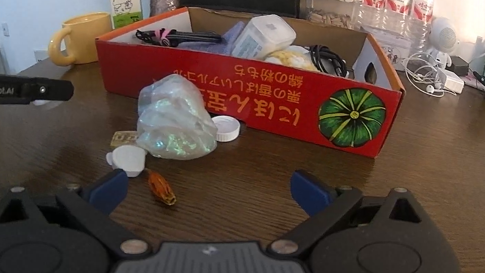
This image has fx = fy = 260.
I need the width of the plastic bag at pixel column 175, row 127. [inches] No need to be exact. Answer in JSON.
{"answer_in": 2}

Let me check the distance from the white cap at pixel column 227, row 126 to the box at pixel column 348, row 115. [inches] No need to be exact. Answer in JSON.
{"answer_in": 4}

